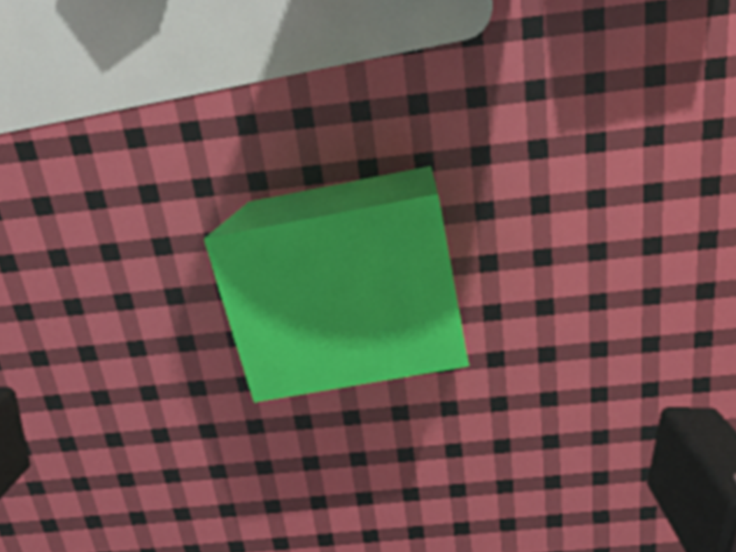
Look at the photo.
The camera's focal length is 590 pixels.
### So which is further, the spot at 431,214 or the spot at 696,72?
the spot at 696,72

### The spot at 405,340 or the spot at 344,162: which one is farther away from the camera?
the spot at 344,162

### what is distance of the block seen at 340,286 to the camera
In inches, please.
roughly 6.6 inches

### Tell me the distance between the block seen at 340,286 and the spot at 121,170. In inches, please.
roughly 3.9 inches

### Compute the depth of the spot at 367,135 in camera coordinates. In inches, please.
roughly 7.9 inches

